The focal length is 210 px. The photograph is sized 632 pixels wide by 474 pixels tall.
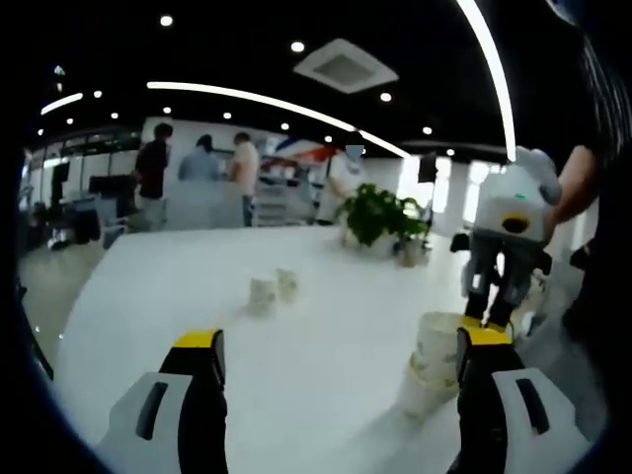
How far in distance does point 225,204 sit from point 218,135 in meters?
4.295

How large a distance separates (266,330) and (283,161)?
5.486 metres

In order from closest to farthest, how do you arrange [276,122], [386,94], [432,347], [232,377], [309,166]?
1. [432,347]
2. [232,377]
3. [386,94]
4. [276,122]
5. [309,166]

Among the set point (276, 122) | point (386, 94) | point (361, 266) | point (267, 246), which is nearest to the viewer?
point (361, 266)

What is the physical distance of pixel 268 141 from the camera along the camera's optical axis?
483.5cm

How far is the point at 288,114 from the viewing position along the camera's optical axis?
4720mm

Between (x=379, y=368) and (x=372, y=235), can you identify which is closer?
(x=379, y=368)

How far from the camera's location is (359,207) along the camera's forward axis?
830mm

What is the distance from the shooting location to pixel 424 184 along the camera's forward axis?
2.272 metres

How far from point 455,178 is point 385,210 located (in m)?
5.264

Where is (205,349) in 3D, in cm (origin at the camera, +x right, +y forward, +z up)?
(-6.1, 7.5, -5.0)

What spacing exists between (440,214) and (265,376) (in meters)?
5.789

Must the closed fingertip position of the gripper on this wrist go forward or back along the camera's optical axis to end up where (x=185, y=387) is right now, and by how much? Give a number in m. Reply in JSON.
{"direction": "back", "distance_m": 0.077}

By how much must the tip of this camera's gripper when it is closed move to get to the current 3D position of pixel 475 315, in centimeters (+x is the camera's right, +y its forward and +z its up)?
(14.0, 4.0, -2.2)

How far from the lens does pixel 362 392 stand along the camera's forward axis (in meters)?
0.239

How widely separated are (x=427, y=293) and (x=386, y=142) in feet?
17.714

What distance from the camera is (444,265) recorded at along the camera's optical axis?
3.077 feet

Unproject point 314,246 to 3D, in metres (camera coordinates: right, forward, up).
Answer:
(-0.096, 0.952, -0.020)

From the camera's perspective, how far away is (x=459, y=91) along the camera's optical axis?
209.1 cm

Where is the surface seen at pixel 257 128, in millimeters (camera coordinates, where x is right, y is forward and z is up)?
(-1990, 4509, 2863)

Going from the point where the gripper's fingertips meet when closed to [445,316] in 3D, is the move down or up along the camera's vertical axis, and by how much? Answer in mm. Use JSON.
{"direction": "down", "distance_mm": 24}

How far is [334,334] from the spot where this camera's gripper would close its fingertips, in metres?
0.277

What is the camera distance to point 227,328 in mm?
325

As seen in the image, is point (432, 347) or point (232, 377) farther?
point (232, 377)

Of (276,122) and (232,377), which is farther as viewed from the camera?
(276,122)

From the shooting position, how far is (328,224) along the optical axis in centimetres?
174.2

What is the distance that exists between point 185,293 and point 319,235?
0.872 meters
